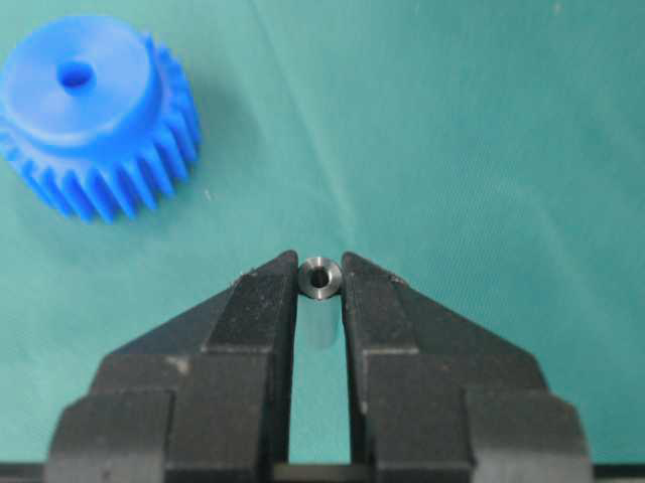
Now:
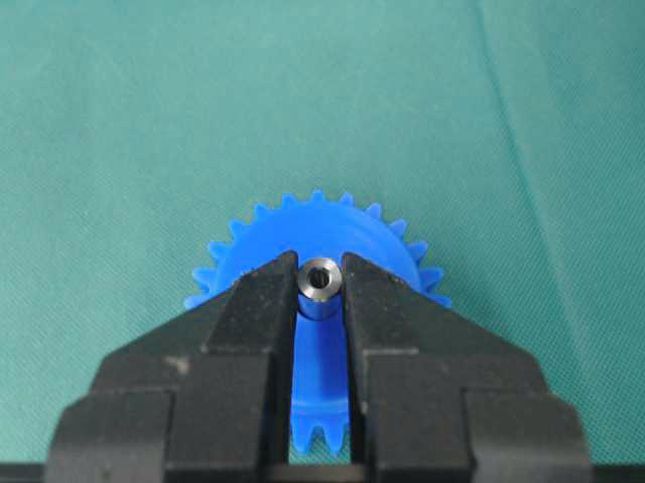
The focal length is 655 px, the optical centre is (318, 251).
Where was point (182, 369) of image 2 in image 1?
on the gripper
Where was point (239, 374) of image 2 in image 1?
on the gripper
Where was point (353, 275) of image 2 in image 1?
on the gripper
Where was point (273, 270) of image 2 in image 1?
on the gripper
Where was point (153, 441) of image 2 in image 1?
on the gripper
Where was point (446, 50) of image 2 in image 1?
out of view
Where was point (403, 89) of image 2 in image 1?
out of view
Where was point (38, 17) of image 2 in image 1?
out of view
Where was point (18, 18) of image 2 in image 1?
out of view
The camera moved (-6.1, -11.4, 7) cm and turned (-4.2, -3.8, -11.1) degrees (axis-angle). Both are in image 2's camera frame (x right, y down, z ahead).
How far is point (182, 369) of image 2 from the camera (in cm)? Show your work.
Match in image 1: it moves with the camera, so can't triangulate
Depth ~ 8.9 cm
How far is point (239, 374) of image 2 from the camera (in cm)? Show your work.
Match in image 1: it moves with the camera, so can't triangulate
Depth ~ 8.9 cm
